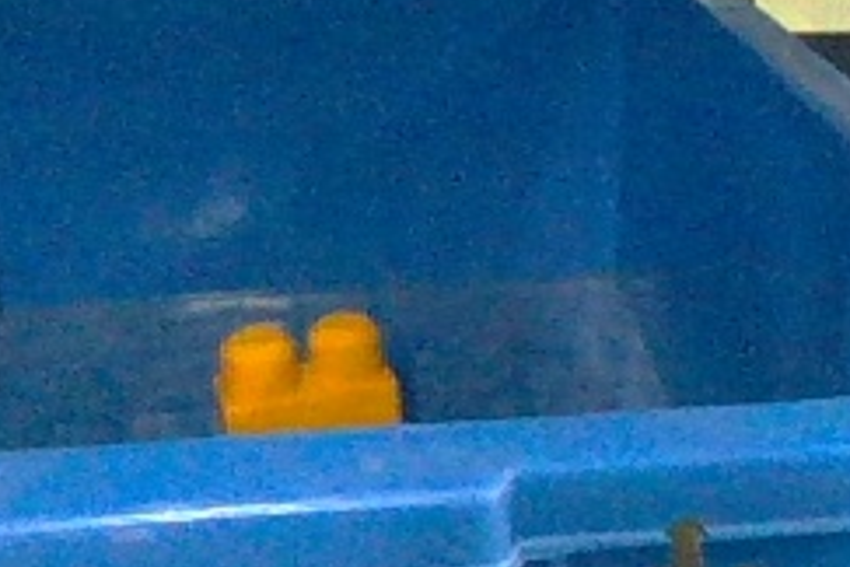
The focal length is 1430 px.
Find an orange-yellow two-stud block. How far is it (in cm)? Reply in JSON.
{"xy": [341, 386], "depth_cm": 50.8}
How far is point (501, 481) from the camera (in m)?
0.203
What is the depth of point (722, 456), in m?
0.212
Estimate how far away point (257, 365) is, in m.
0.516
